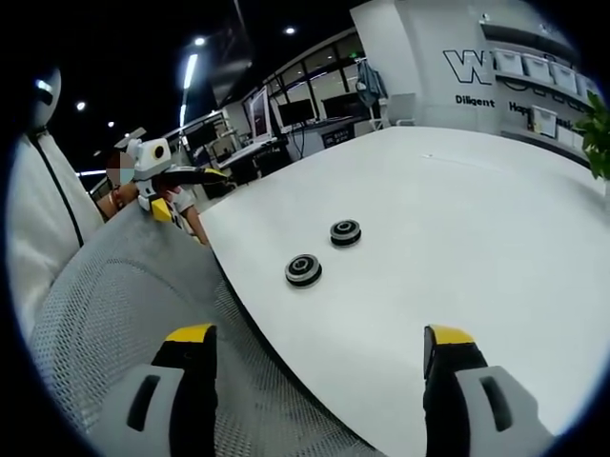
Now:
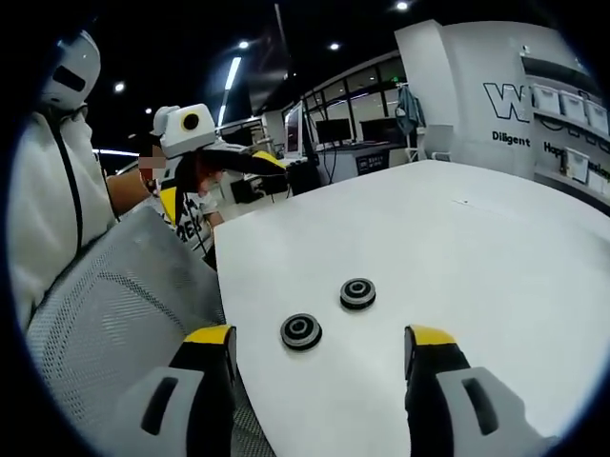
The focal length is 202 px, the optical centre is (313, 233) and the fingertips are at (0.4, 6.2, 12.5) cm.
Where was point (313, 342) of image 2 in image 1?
[315, 276]
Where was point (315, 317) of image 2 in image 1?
[313, 255]
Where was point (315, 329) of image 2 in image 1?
[315, 265]
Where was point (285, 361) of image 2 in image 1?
[292, 298]
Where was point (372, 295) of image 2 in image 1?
[357, 231]
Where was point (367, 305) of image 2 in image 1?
[354, 240]
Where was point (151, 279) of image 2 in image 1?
[153, 261]
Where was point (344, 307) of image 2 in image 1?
[335, 245]
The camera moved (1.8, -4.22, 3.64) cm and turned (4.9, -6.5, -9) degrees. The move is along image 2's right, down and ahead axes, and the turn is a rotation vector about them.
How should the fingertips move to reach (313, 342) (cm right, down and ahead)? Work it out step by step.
In image 1: (315, 276)
Lens distortion: too large to triangulate
Depth by eye: about 18.5 cm
Right of the camera: about 0.0 cm
Down from the camera: about 11.1 cm
From the fingertips = (right, down, depth) - fingertips = (0.0, 11.1, 18.5) - (0.4, 6.2, 12.5) = (-0.4, 4.9, 6.0) cm
Is that point where the fingertips would close? no
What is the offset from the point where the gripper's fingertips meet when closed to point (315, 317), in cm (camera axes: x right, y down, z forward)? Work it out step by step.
In image 1: (313, 255)
Lens distortion: too large to triangulate
Depth by eye: about 22.6 cm
Right of the camera: about 0.1 cm
Down from the camera: about 10.0 cm
From the fingertips = (right, down, depth) - fingertips = (0.1, 10.0, 22.6) - (0.4, 6.2, 12.5) = (-0.3, 3.8, 10.1) cm
Is that point where the fingertips would close? no
